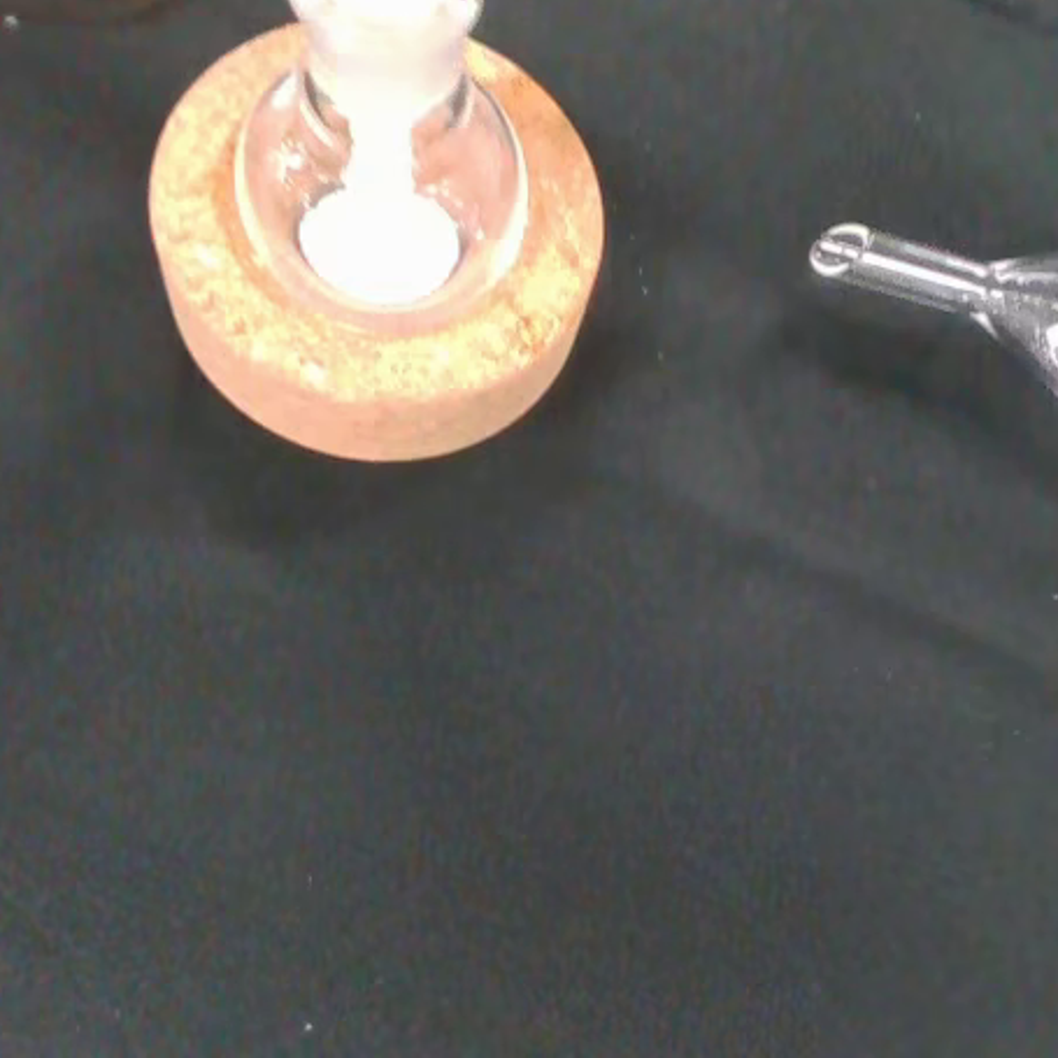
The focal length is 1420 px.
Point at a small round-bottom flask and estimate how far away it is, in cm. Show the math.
Location: (380, 173)
Edge pixels: (251, 114), (524, 171)
Size in the image = √((524 - 251)² + (171 - 114)²) = 279 px
Real size ≈ 4.7 cm
Depth = focal length × real size / size in the image = 1420 × 4.7 / 279 = 23.9 cm
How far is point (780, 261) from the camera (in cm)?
30.2
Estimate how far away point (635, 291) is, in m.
0.291
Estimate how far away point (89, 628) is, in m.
0.245
